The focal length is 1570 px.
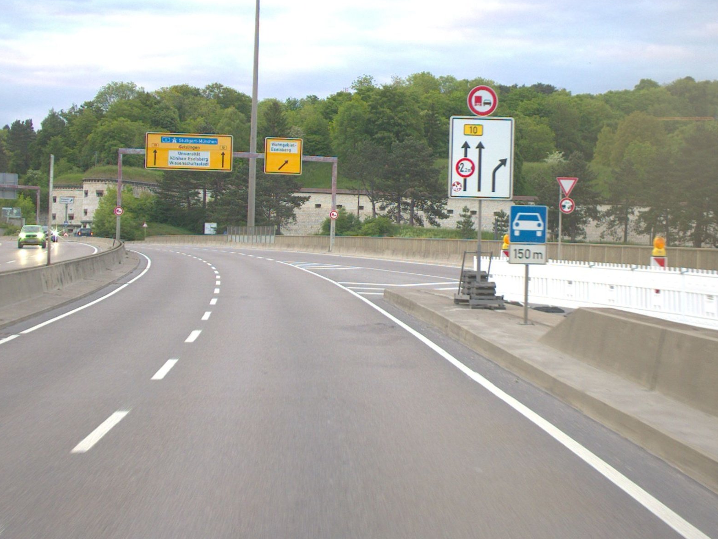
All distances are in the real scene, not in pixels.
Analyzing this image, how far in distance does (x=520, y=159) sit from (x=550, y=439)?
18.5m

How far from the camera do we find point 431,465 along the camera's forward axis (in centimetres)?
1093

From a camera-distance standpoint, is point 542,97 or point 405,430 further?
point 542,97

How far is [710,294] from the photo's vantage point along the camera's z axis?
26760 mm

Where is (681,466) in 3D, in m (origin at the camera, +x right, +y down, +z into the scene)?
(2.22, 1.35, 10.86)

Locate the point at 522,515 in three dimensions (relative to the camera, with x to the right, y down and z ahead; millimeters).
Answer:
(926, 1381, 8892)

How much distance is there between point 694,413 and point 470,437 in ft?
5.86

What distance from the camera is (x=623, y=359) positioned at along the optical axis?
16.3 m

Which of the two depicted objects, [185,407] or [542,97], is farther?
[542,97]

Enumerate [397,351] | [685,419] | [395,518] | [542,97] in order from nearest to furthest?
[395,518] → [685,419] → [397,351] → [542,97]

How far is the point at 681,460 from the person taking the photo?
10874mm

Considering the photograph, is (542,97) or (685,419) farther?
(542,97)

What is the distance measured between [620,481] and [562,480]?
1.22 feet

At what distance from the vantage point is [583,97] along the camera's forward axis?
99.4 feet

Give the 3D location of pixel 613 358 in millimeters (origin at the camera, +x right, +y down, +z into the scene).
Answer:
(2714, 949, 16779)

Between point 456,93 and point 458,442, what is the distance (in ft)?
62.0

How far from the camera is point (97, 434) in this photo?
12669 millimetres

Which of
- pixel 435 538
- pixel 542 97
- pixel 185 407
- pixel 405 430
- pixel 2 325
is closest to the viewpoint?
pixel 435 538

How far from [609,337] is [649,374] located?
2.19 metres

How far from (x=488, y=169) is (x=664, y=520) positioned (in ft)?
72.3

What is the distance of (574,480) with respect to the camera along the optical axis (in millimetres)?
10257

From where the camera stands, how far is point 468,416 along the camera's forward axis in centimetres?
1401

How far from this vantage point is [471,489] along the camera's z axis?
32.7 feet
